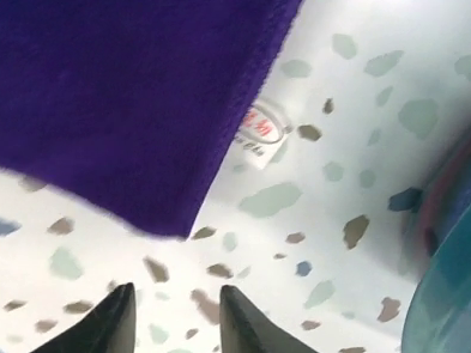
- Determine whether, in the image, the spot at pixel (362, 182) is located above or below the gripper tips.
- Above.
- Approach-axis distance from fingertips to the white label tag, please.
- Approx. 2.9 in.
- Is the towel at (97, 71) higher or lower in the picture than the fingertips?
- Higher.
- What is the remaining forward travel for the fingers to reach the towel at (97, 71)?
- Approx. 2.6 in.
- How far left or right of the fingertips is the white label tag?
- Right: 1.3 in.
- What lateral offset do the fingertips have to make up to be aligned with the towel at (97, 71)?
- Left: 1.1 in.
